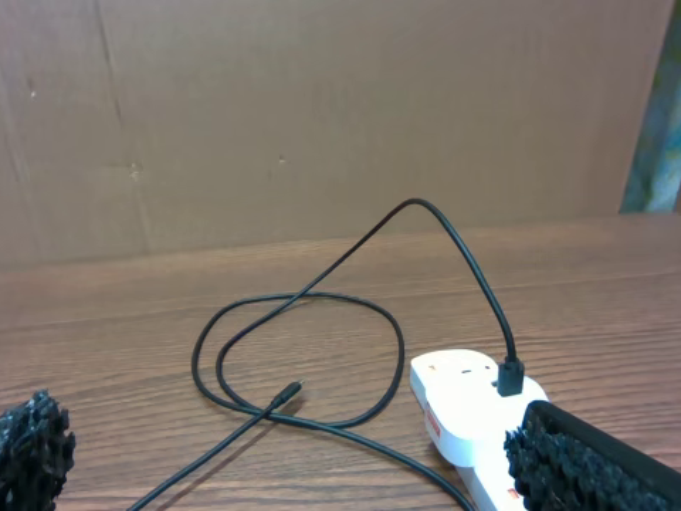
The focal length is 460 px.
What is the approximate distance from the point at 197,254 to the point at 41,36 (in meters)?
0.315

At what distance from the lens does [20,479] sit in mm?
73

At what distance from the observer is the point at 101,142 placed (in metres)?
0.552

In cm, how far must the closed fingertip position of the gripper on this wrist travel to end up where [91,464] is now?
28.6

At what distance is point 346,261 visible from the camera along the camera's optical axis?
0.574m

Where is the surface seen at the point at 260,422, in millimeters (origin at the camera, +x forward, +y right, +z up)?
(337, -60, -124)

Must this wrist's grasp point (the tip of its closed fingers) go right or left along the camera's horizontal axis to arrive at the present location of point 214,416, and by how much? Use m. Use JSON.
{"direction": "left", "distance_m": 0.086}

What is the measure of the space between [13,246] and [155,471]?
1.512ft

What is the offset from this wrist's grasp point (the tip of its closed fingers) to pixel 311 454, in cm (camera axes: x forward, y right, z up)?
(21.6, -1.1, -10.0)

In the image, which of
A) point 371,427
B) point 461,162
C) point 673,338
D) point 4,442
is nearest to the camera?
point 4,442

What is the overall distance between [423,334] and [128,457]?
26.5cm

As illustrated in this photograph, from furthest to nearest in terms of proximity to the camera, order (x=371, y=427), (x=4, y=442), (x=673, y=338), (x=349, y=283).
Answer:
1. (x=349, y=283)
2. (x=673, y=338)
3. (x=371, y=427)
4. (x=4, y=442)

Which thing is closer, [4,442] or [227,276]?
[4,442]

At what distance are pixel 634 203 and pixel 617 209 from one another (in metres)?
0.025

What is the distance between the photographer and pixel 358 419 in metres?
0.335

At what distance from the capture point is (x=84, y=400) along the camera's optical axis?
359mm

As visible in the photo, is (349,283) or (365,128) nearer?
(349,283)

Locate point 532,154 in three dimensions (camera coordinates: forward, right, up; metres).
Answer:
(0.633, 0.253, 0.135)

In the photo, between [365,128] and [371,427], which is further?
[365,128]

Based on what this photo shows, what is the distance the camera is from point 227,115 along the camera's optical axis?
22.07 inches

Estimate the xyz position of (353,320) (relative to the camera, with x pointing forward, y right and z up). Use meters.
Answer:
(0.454, 0.012, -0.063)

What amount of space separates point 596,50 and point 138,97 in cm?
56.2

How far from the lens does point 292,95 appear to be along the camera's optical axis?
56.2 cm

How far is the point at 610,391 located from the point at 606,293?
0.511 ft

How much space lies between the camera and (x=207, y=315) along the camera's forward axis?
1.539 ft

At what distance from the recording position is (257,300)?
0.491 meters

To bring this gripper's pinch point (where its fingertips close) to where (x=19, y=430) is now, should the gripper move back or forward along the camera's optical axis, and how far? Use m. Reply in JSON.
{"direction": "back", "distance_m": 0.022}
